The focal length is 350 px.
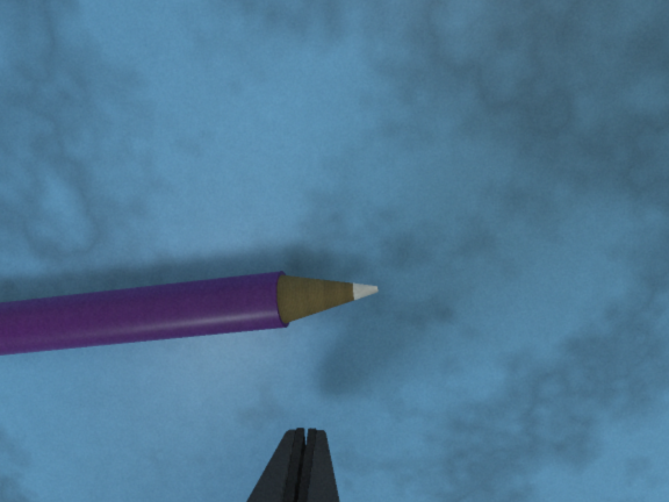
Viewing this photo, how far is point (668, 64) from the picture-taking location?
6.2 cm

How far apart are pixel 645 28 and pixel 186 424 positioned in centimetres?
13.8

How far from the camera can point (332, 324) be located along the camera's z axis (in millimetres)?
87

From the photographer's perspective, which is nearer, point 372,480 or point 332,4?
point 332,4

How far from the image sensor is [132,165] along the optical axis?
77 millimetres

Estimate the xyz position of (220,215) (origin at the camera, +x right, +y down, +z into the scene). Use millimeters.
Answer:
(-25, -8, 79)

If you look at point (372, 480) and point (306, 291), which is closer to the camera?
point (306, 291)

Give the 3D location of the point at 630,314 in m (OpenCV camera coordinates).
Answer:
(0.069, 0.015, 0.080)

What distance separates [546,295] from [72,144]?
0.109 metres

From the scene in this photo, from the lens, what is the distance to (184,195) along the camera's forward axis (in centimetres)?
7.8

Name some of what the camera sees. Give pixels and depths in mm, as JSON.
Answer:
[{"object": "marker", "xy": [157, 313], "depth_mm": 75}]

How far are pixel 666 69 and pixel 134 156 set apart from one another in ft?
0.346

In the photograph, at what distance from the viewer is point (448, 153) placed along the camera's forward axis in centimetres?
7.1

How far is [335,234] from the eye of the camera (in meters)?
0.079

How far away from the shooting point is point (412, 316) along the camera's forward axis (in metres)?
0.084

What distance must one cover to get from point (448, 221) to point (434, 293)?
18 millimetres

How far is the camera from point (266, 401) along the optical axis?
0.097 meters
